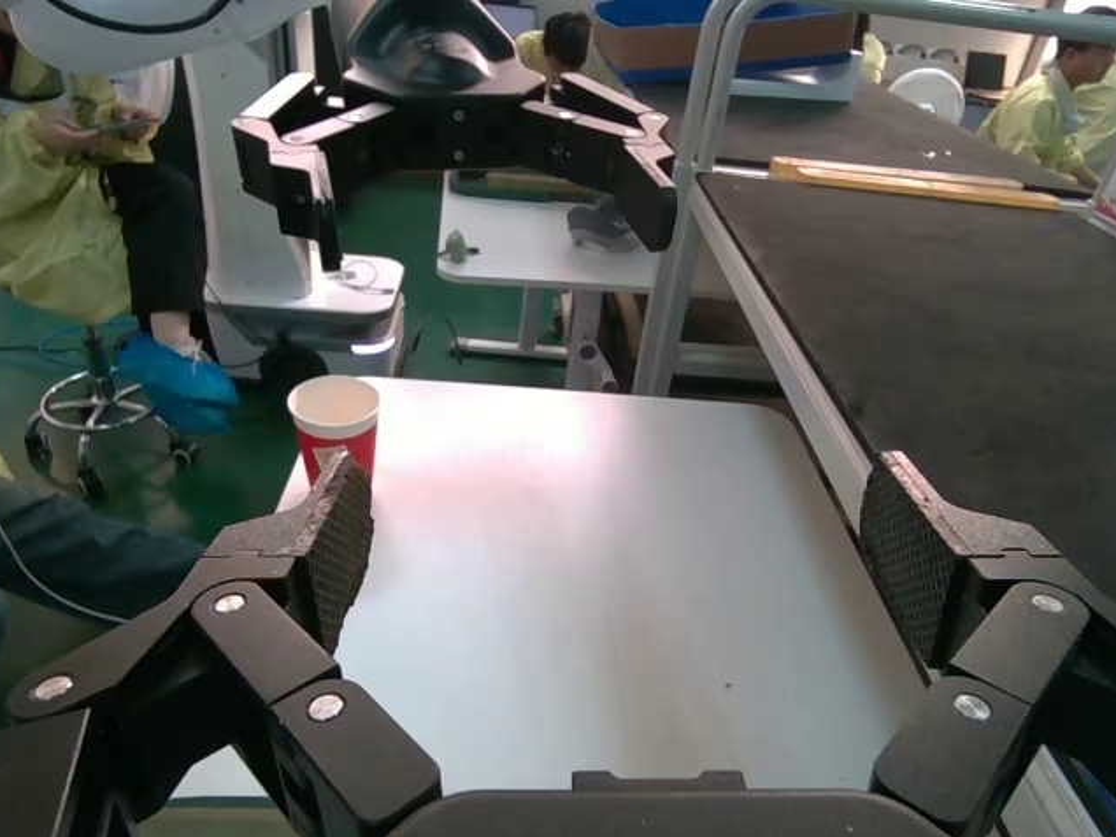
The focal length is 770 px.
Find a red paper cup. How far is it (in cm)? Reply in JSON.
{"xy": [332, 423], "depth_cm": 73.3}
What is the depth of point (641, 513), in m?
0.77
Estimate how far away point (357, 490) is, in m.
0.14
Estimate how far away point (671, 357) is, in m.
1.31
